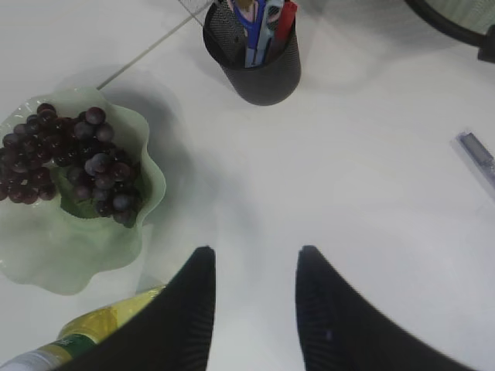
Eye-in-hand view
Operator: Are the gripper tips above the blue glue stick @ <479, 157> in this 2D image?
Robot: no
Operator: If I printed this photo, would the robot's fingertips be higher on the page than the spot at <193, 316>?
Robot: yes
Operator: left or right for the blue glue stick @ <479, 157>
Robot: right
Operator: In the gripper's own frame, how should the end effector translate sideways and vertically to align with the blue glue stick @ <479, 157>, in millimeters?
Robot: right 221 millimetres and down 47 millimetres
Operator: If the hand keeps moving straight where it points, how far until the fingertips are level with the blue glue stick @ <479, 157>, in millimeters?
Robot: 255 millimetres
